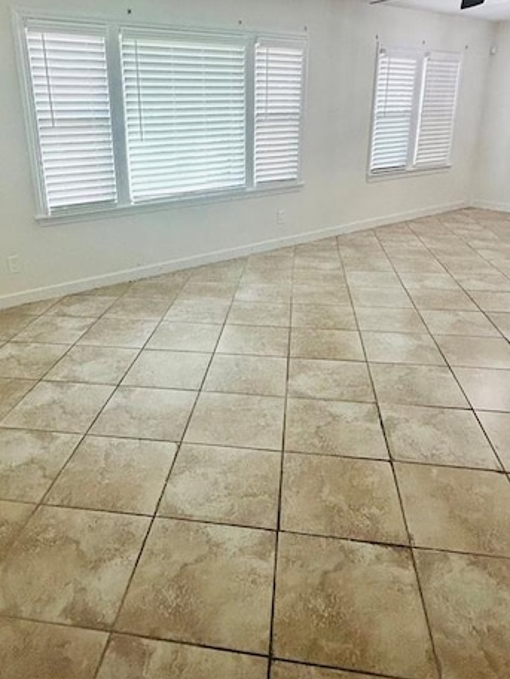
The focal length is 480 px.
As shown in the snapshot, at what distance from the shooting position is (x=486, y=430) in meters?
2.37

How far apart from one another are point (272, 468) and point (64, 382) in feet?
4.31

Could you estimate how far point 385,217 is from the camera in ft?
20.3

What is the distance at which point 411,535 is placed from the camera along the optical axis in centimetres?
179

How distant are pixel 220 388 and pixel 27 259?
2.08 meters

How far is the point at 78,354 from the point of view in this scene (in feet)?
9.71

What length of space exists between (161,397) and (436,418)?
136 centimetres

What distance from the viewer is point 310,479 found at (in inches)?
79.5

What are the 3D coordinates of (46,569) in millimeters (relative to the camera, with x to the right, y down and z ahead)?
(-690, 745, 1594)

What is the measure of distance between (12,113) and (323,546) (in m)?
3.35

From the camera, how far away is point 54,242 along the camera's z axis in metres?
3.69

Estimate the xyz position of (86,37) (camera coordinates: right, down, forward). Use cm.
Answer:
(-126, -226, 331)

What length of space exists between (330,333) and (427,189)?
4316 millimetres

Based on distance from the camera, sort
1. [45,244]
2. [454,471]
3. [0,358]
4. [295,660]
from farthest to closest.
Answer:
[45,244] → [0,358] → [454,471] → [295,660]

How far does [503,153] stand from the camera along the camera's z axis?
22.3 feet

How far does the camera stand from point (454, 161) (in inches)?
268

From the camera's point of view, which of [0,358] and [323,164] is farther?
[323,164]

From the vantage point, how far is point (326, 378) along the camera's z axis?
275 cm

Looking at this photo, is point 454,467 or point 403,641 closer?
point 403,641

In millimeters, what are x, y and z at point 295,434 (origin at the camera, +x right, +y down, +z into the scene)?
(170, 420, 2276)

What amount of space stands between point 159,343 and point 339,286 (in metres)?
1.75

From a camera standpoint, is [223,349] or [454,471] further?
[223,349]

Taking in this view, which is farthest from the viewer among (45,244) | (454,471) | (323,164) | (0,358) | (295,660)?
(323,164)
